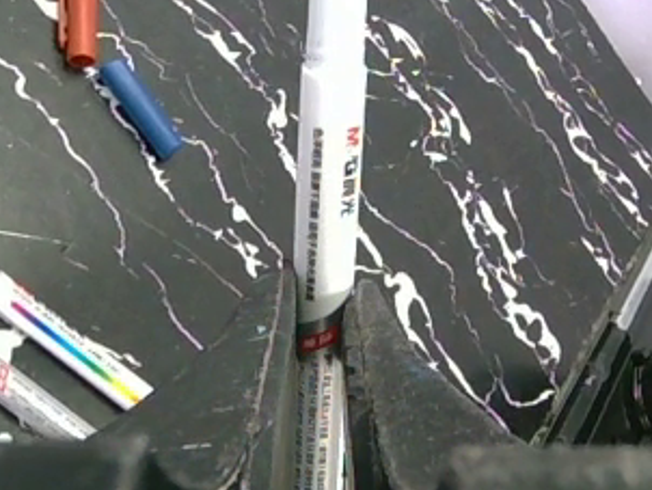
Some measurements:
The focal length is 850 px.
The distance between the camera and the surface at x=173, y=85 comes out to 13.7 inches.
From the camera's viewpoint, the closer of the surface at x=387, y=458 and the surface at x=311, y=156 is the surface at x=387, y=458.
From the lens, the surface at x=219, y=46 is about 14.6 inches away.
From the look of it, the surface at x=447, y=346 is 15.7 inches from the camera.
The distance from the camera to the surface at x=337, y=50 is 4.7 inches.
